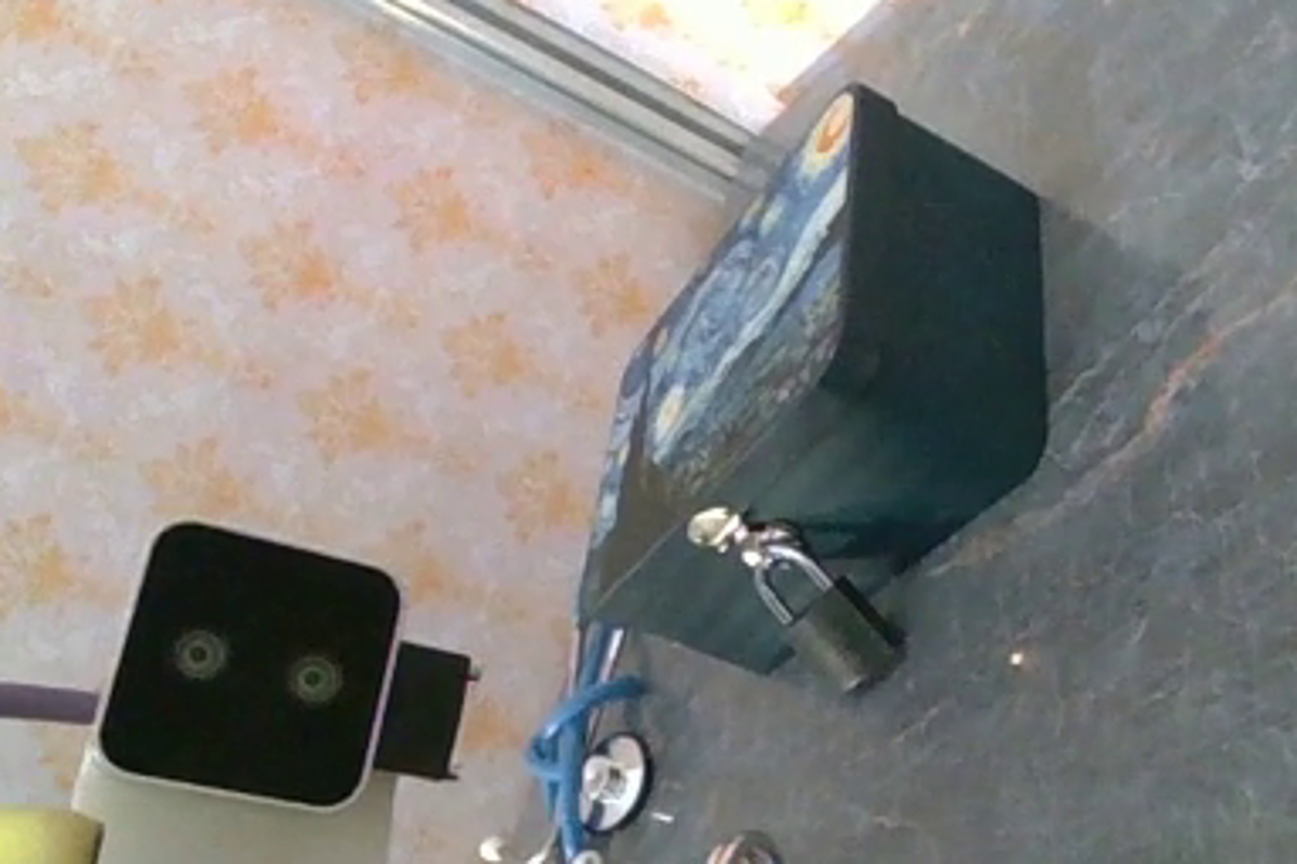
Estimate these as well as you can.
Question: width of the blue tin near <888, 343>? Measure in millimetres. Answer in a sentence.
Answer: Width-wise, the blue tin near <888, 343> comes in at 197 mm.

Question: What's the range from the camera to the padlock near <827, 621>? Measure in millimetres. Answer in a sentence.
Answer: The camera is separated from the padlock near <827, 621> by 415 mm.

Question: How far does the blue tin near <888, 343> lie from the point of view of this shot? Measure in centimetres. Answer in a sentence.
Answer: From where the picture was taken, the blue tin near <888, 343> is about 36.4 cm away.

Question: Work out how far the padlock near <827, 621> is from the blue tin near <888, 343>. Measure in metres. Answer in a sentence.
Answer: The actual distance between the padlock near <827, 621> and the blue tin near <888, 343> is close to 0.096 m.

